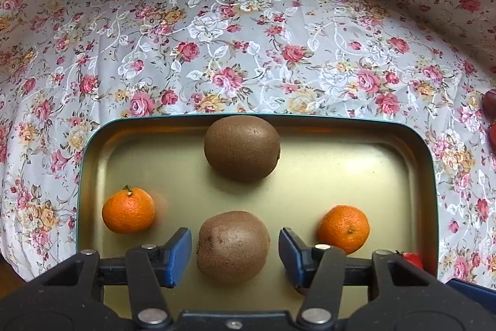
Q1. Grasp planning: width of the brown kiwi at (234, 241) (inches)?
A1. ~2.0 inches.

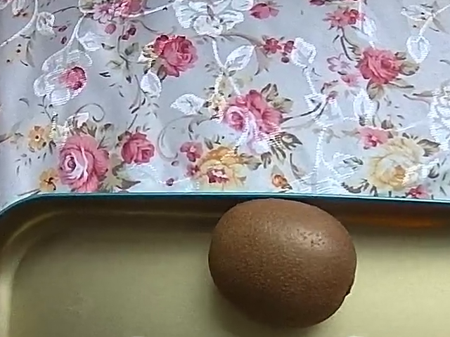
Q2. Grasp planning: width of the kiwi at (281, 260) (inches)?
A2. ~2.3 inches.

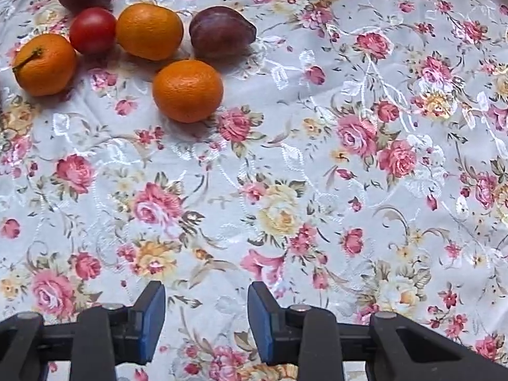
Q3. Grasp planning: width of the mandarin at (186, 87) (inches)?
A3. ~1.6 inches.

